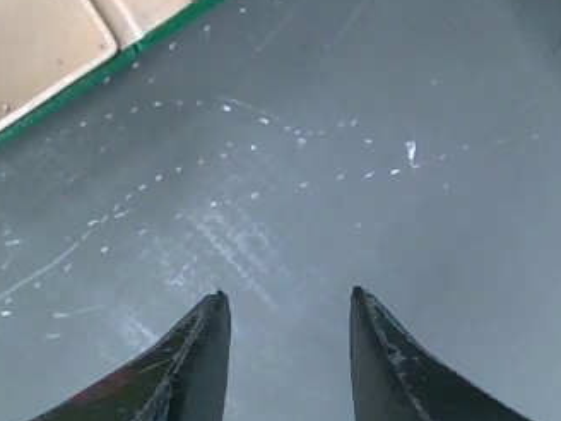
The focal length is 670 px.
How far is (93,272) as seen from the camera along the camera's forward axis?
0.863ft

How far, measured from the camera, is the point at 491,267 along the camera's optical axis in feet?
0.999

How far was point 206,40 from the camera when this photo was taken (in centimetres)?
25.7

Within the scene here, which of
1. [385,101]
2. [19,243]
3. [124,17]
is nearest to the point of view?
[124,17]

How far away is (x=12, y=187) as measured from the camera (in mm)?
250

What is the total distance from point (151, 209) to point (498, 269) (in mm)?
159

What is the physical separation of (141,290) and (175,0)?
121 millimetres

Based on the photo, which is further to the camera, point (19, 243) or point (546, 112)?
point (546, 112)

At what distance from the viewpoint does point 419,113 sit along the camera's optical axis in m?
0.283

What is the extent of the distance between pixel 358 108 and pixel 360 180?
0.098 ft

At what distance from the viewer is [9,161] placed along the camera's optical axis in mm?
249

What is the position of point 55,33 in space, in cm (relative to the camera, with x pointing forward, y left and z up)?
(24.0, 8.0, 6.3)

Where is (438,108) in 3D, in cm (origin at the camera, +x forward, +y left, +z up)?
(28.4, -6.8, 4.3)

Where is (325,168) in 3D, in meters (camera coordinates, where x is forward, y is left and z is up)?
(0.277, -0.019, 0.017)

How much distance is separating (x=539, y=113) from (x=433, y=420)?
0.812 ft

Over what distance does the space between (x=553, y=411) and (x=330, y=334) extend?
5.06 inches

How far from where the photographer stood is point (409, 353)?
0.343 ft

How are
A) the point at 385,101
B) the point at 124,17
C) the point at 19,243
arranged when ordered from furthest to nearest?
1. the point at 385,101
2. the point at 19,243
3. the point at 124,17

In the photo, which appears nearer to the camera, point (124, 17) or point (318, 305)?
point (124, 17)

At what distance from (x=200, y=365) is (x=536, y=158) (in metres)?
0.240

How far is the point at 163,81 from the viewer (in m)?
0.256

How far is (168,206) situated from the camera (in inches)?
10.44

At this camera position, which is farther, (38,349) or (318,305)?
(318,305)
